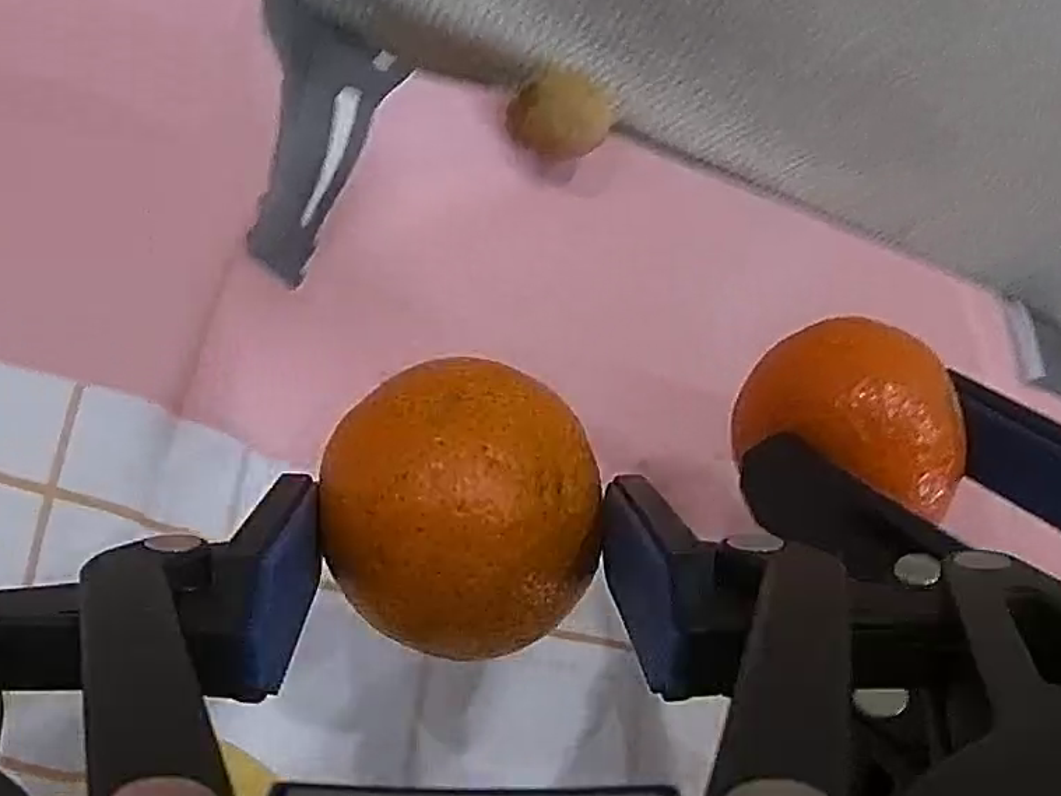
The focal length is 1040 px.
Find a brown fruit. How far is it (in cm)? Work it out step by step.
Location: (456, 477)
Endpoints: (459, 357), (459, 658)
Apparent size = 658 - 357 = 301 px
Real size: about 4.1 cm
Depth = focal length * real size / apparent size = 1040 * 4.1 / 301 = 14.2 cm
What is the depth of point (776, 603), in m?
0.089
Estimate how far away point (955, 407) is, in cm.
17.6
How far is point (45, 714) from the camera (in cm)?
15.2
